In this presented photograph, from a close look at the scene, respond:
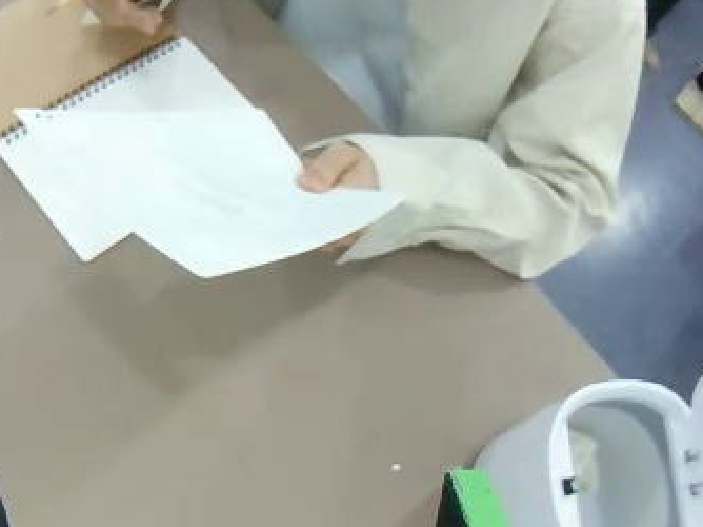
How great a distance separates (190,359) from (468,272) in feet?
0.819

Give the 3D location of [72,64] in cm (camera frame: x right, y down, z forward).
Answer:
(-25.1, -18.5, 64.9)

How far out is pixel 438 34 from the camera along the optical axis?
62.8cm

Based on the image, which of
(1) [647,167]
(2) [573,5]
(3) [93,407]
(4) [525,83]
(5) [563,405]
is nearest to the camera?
(5) [563,405]

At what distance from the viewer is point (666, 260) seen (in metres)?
1.893

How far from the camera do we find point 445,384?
60.7cm

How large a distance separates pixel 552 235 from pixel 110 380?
1.260ft

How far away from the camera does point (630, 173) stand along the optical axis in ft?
6.542

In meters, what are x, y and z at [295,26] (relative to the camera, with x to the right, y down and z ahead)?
(-0.055, -0.246, 0.764)

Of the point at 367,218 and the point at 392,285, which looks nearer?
the point at 367,218

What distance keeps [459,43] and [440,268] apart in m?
0.192

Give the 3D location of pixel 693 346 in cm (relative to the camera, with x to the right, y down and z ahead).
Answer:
(86.8, 19.9, 179.4)

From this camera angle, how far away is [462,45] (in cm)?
62.1

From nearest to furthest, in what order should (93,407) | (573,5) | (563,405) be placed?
(563,405), (93,407), (573,5)

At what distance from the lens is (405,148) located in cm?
59.0

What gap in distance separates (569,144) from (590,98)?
4.4cm

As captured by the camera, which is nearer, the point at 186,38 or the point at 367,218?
the point at 367,218

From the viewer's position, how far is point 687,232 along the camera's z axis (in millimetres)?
1958

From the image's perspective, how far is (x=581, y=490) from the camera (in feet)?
1.902

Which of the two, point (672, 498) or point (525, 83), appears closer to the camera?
point (672, 498)

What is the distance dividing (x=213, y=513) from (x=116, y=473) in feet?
0.248

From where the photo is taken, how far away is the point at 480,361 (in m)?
0.623

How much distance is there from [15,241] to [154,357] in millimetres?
150
